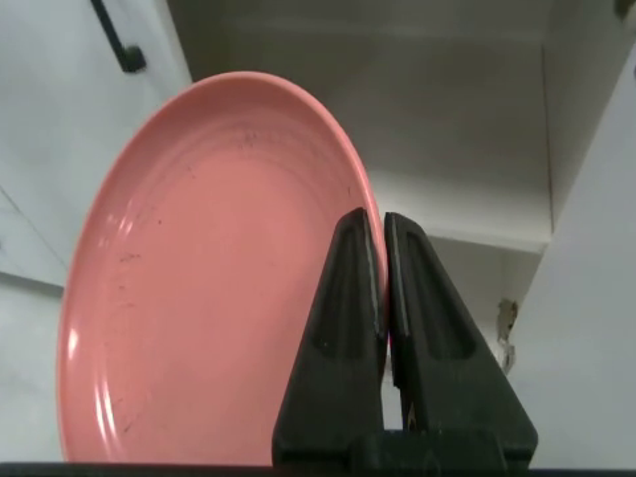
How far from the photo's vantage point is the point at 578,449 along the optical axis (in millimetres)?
300

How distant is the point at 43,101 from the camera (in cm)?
48.8

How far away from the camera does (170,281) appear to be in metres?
0.188

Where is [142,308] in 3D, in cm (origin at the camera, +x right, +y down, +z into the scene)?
(-7.6, 3.0, 19.4)

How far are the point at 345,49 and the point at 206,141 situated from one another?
26.60 inches

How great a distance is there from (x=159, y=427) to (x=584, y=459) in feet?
0.932

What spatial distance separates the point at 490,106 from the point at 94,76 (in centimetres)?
53.2

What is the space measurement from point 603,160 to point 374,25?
1.896ft

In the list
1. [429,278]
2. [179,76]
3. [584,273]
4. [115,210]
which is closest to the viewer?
[429,278]

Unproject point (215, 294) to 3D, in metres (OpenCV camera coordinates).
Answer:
(-0.040, 0.022, 0.173)

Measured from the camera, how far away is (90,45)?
1.344ft

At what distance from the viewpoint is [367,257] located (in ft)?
0.330

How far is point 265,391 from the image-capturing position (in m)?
0.148

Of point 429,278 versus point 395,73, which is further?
point 395,73

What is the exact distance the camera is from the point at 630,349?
24.3 cm

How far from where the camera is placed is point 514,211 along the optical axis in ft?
1.602

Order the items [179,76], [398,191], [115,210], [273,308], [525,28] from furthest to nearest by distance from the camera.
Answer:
[525,28] > [398,191] > [179,76] > [115,210] > [273,308]

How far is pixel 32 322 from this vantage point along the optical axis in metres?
0.954

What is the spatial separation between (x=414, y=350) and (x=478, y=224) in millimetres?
432

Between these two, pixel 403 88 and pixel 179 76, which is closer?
pixel 179 76

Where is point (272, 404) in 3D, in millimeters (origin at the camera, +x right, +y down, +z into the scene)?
(-15, 55, 145)

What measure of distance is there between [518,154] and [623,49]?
0.276 m

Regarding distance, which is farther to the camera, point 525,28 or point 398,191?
point 525,28
